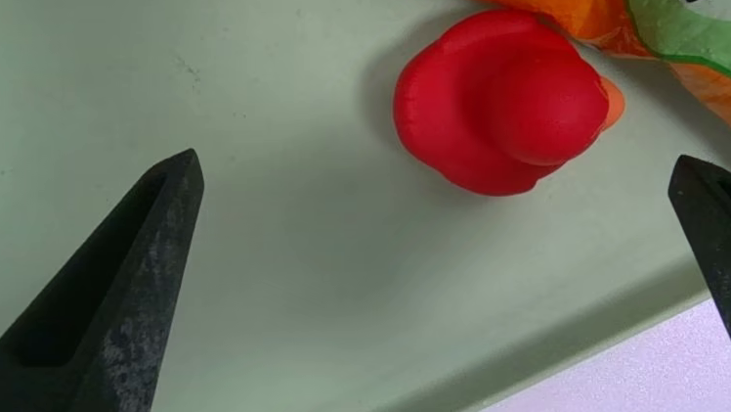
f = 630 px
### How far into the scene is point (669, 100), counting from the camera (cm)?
about 17.0 cm

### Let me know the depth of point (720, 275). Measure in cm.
about 10.3 cm

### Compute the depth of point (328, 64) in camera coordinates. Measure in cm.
about 17.3 cm

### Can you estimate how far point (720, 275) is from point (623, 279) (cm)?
about 8.1 cm

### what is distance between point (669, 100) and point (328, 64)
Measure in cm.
about 9.4 cm

